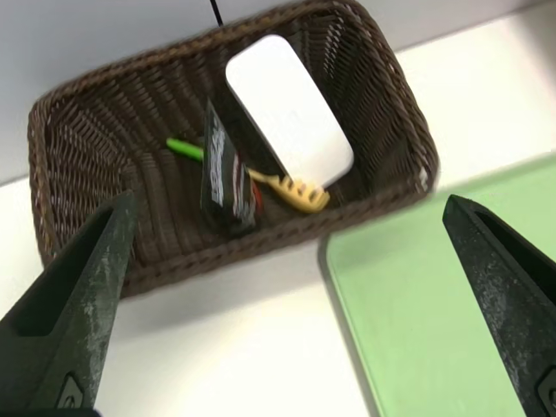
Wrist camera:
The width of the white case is six centimetres.
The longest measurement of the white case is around fourteen centimetres.
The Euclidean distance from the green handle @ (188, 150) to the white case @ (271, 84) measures eleven centimetres.
